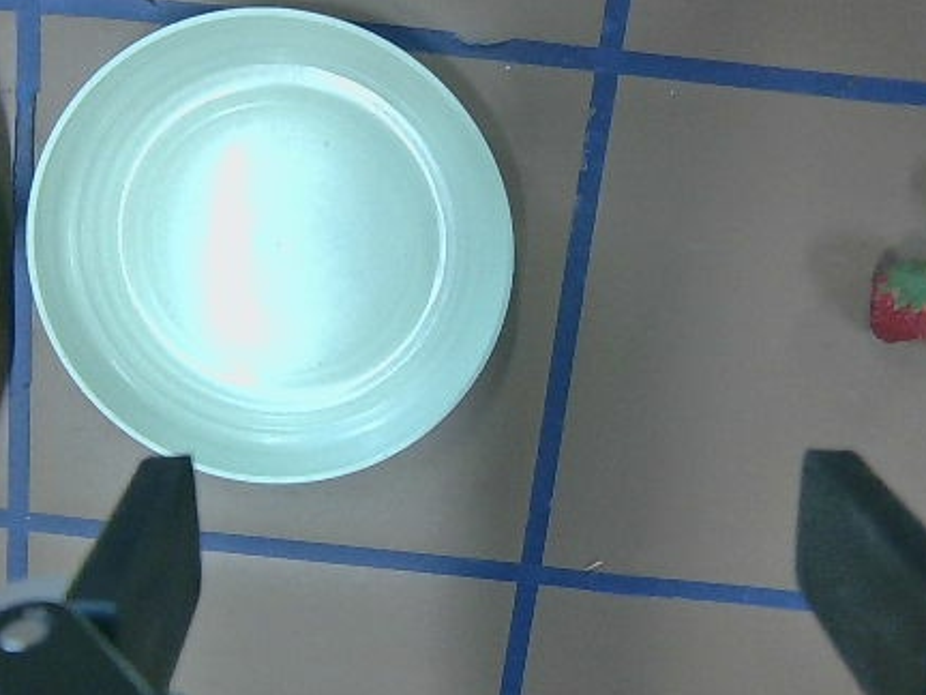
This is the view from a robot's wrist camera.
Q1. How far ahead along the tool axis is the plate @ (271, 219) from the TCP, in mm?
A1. 264

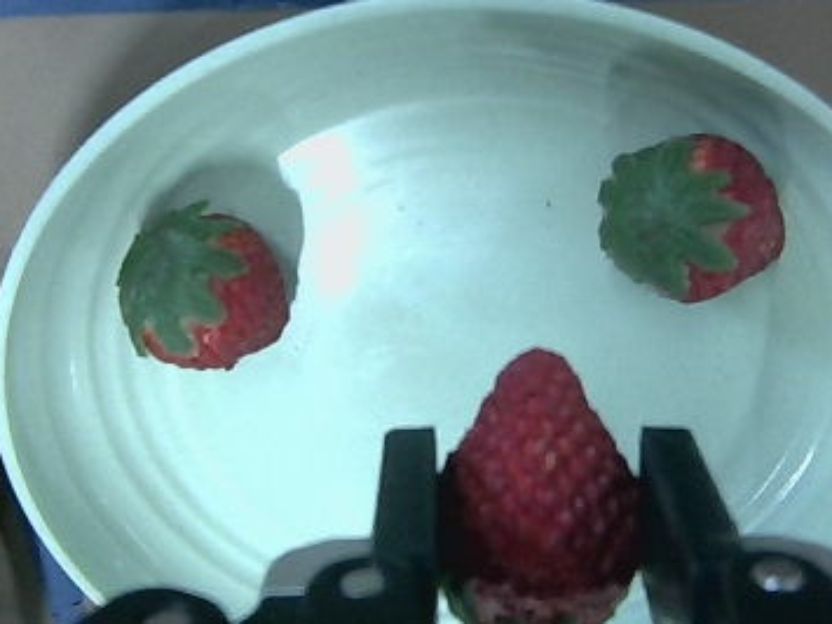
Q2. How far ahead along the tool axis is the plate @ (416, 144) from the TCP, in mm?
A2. 60

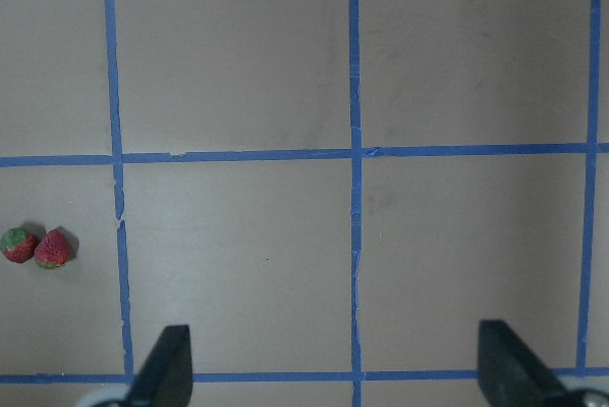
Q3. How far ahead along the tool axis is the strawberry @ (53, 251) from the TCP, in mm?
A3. 301

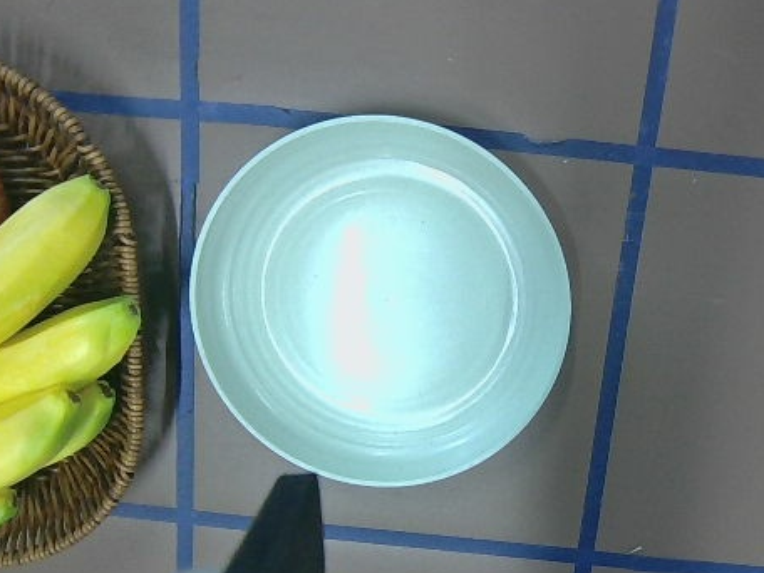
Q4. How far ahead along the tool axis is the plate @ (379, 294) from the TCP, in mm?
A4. 264

